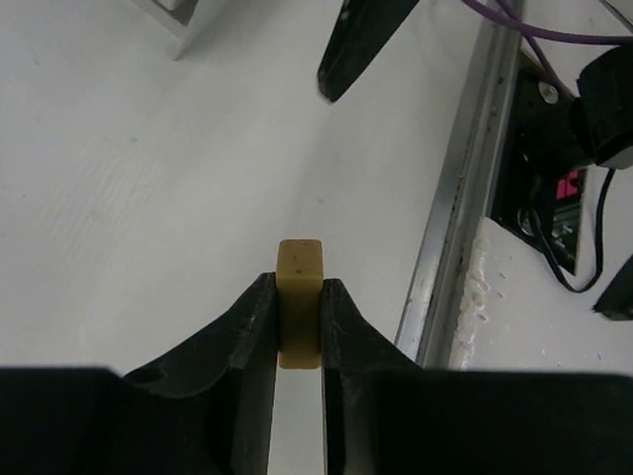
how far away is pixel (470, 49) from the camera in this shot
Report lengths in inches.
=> Roughly 18 inches from the viewpoint.
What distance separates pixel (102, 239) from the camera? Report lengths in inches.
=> Close to 11 inches.
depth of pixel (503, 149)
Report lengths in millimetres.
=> Roughly 443 millimetres.
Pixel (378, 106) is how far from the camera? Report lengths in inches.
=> About 15 inches from the camera.
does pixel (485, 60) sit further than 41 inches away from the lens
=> Nope
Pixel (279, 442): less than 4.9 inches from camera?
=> Nope
